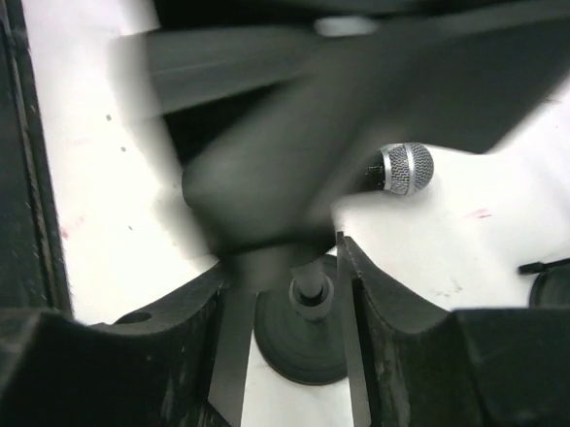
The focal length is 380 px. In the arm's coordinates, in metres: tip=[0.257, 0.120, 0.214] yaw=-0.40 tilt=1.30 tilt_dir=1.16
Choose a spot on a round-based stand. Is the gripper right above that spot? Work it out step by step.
Round-based stand: pixel (301, 346)
Where the gripper would land: (300, 270)
Offset right in the picture ~ -0.003 m
Offset up in the picture ~ -0.027 m
Picture right, in the arm's axes = (cos(yaw), sin(yaw)) = (cos(-0.40), sin(-0.40)) = (0.921, -0.389)
Picture up, in the arm's axes = (-sin(yaw), cos(yaw)) = (0.389, 0.921)
Move = offset right * picture right + offset up * picture up = -0.003 * (0.921, -0.389) + (-0.027) * (0.389, 0.921) = (-0.013, -0.024) m
New position = tip + move = (0.257, 0.120) + (-0.013, -0.024) = (0.244, 0.096) m
Distance to move = sqrt((-0.013)**2 + (-0.024)**2) = 0.027 m
Lined up (within 0.02 m)? 0.027 >= 0.02, so no
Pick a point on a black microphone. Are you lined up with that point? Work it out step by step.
Black microphone: pixel (400, 169)
Where the gripper would land: (300, 270)
Offset right in the picture ~ 0.086 m
Offset up in the picture ~ 0.117 m
Picture right, in the arm's axes = (cos(yaw), sin(yaw)) = (cos(-0.40), sin(-0.40)) = (0.921, -0.389)
Picture up, in the arm's axes = (-sin(yaw), cos(yaw)) = (0.389, 0.921)
Move = offset right * picture right + offset up * picture up = 0.086 * (0.921, -0.389) + 0.117 * (0.389, 0.921) = (0.125, 0.074) m
New position = tip + move = (0.257, 0.120) + (0.125, 0.074) = (0.382, 0.194) m
Distance to move = sqrt(0.125**2 + 0.074**2) = 0.145 m
Lined up (within 0.02 m)? 0.145 >= 0.02, so no
